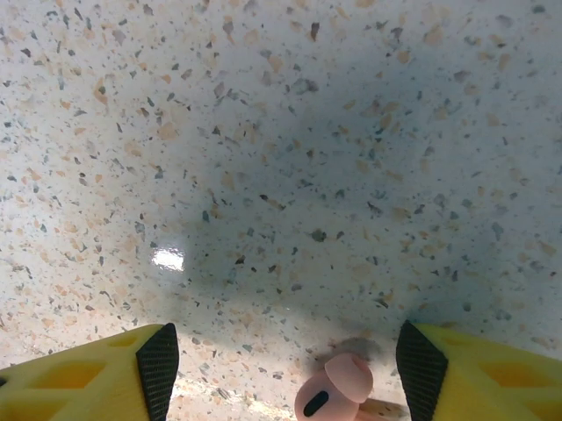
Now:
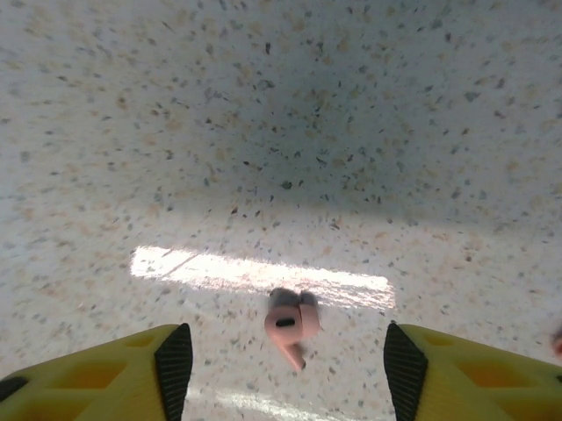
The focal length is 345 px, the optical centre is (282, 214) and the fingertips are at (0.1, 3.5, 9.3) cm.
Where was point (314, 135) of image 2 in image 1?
[369, 169]
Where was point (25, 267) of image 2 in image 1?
out of view
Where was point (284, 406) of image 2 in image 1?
out of view
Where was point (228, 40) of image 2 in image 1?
[257, 15]
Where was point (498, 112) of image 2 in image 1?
out of view
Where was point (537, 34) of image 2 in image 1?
out of view
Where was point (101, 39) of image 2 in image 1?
[80, 2]
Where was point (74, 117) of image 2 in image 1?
[39, 107]
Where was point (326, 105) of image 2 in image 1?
[393, 126]
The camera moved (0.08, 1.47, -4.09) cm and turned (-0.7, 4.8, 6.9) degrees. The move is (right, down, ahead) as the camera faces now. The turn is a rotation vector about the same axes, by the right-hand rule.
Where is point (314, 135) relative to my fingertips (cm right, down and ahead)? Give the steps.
Same point in image 1: (369, 169)
Lens distortion: small
Without the rotation = (369, 169) rotated by (0.7, -4.8, -6.9) degrees = (333, 157)
Shift in y = 157 - 135 = 22 px
Pixels from centre = 157 - 214 = -57 px
Depth = (focal length * move down - pixels from centre * move ahead) / shift = (345 * 1.47 - (-57) * (-4.09)) / 22 = (507.15 - 233.13) / 22 = 274.02 / 22 = 12.5 cm
Right of the camera = (x - centre x) * depth / focal length = (314 - 282) * 12.5 / 345 = 1.2 cm
Down from the camera = (y - centre y) * depth / focal length = (135 - 214) * 12.5 / 345 = -2.9 cm
Offset = (right, down, depth) - fingertips = (1.2, -2.9, 12.5) - (0.1, 3.5, 9.3) = (1.1, -6.4, 3.2) cm
Between the fingers? no
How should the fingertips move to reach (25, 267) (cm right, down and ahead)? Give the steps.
Same point in image 1: out of view, so can't triangulate
Depth: about 14.9 cm
Right of the camera: about -11.3 cm
Down from the camera: about 2.4 cm
Offset = (right, down, depth) - fingertips = (-11.3, 2.4, 14.9) - (0.1, 3.5, 9.3) = (-11.4, -1.1, 5.6) cm
Between the fingers? no
